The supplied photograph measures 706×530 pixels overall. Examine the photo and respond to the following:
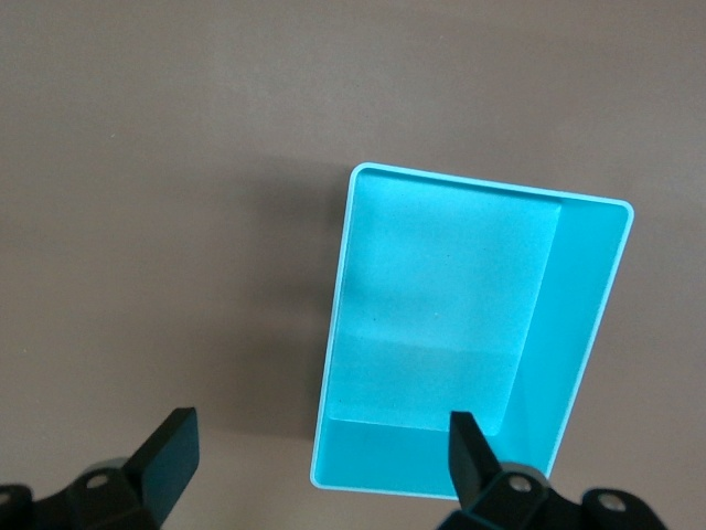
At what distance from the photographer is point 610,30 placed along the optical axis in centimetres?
41.1

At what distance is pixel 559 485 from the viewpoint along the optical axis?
559 mm

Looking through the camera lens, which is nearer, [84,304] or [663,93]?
[663,93]

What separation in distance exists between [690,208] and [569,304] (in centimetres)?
18.5

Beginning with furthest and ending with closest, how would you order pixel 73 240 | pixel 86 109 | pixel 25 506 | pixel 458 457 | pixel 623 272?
pixel 623 272 → pixel 73 240 → pixel 86 109 → pixel 458 457 → pixel 25 506

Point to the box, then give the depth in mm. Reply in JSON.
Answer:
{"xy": [441, 287], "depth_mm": 478}

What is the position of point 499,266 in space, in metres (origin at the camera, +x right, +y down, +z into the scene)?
(0.159, 0.000, 0.473)

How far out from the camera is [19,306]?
46.8 cm

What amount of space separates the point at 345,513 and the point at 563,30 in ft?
2.015

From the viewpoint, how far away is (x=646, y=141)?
44.1cm

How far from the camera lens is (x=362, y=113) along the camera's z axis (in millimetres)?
425

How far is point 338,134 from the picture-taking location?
42.9 cm

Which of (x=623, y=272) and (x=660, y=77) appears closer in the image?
(x=660, y=77)

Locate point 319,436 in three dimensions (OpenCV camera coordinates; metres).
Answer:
(-0.035, 0.165, 0.414)

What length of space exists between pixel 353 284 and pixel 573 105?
0.291 metres

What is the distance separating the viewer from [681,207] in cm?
46.1

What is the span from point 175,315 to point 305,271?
0.154 metres

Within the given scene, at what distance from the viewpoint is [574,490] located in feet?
1.844
